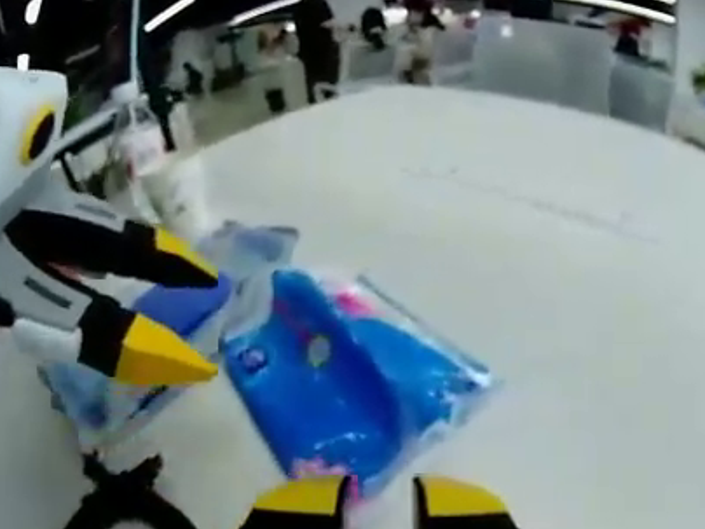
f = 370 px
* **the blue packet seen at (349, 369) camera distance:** 0.171m.
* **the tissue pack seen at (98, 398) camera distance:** 0.187m.
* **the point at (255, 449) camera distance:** 0.161m.
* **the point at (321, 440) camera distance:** 0.151m.
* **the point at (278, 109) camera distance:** 4.402m.
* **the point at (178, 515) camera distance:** 0.127m.
